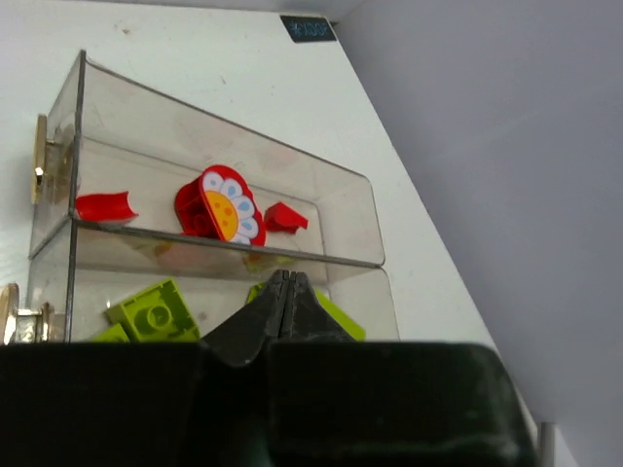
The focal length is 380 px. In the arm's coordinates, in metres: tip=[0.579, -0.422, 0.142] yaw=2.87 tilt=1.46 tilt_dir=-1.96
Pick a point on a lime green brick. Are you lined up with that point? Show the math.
Lime green brick: pixel (152, 316)
Spot straight below the gripper: (174, 326)
Offset right in the picture ≈ -0.013 m
Offset up in the picture ≈ 0.003 m
Picture right, in the arm's axes = (cos(yaw), sin(yaw)) = (cos(2.87), sin(2.87)) = (-0.963, 0.268)
Picture up, in the arm's axes = (-sin(yaw), cos(yaw)) = (-0.268, -0.963)
Move = offset right · picture right + offset up · picture up = -0.013 · (-0.963, 0.268) + 0.003 · (-0.268, -0.963) = (0.012, -0.006) m
Goal = tip + move = (0.579, -0.422) + (0.012, -0.006) = (0.591, -0.428) m
Distance to move = √(0.012² + (-0.006)²) = 0.013 m
Lined up (within 0.02 m)? 0.013 < 0.02, so yes
